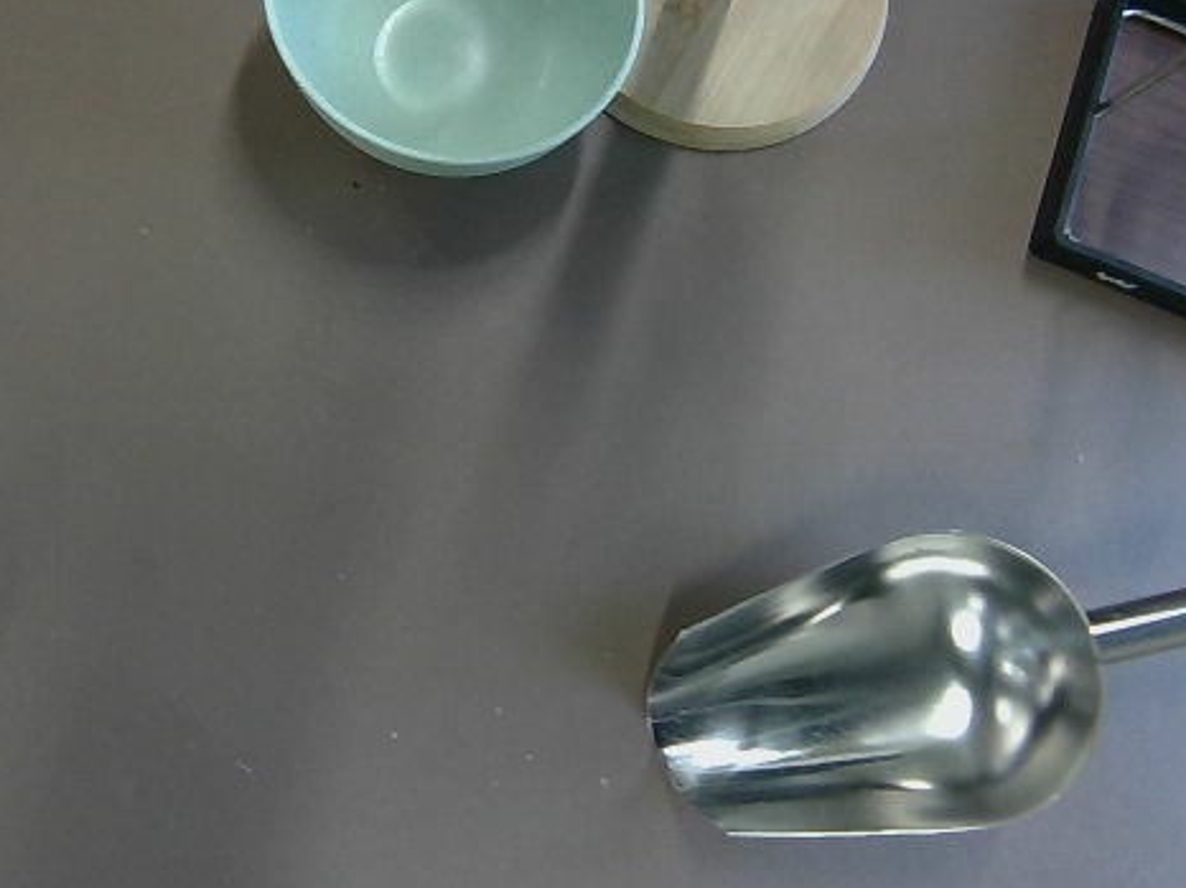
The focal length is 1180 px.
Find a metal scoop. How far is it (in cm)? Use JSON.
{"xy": [904, 690], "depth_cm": 40.5}
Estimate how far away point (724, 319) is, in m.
0.455
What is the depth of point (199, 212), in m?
0.440
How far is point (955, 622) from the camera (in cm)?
40.8
